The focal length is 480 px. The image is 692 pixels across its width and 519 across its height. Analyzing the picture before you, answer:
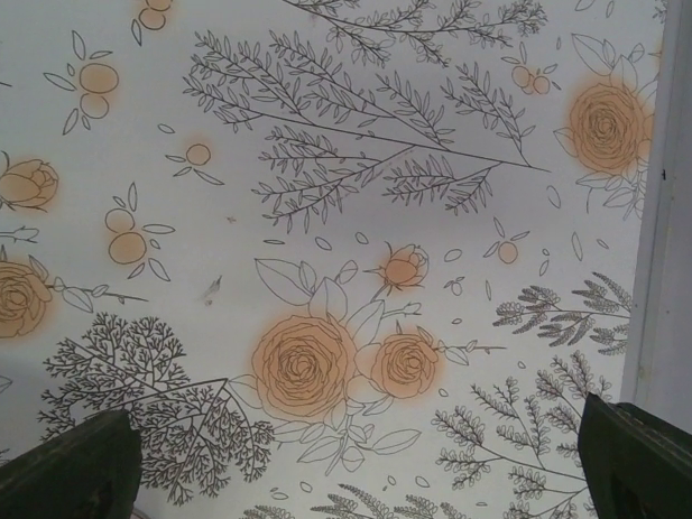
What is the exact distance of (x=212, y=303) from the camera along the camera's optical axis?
7.09 inches

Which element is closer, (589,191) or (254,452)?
(254,452)

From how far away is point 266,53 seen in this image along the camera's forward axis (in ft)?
0.614

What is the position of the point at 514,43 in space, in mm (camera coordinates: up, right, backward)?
(95, 74, -209)

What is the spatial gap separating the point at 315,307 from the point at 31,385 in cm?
10.2

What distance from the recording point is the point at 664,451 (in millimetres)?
71

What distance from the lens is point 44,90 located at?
171mm

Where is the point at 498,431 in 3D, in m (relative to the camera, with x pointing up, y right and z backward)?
(-0.073, 0.065, -0.202)

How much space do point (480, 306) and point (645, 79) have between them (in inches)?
5.39

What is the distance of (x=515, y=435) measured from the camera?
20.4cm

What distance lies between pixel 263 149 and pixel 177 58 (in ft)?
0.148

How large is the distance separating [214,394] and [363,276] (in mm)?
72

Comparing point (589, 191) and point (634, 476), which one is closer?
point (634, 476)

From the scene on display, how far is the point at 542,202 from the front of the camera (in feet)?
0.688

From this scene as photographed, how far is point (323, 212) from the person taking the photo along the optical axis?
190 millimetres

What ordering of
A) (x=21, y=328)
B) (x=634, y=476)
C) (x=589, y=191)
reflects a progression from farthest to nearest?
(x=589, y=191)
(x=21, y=328)
(x=634, y=476)

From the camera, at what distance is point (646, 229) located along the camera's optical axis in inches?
8.79
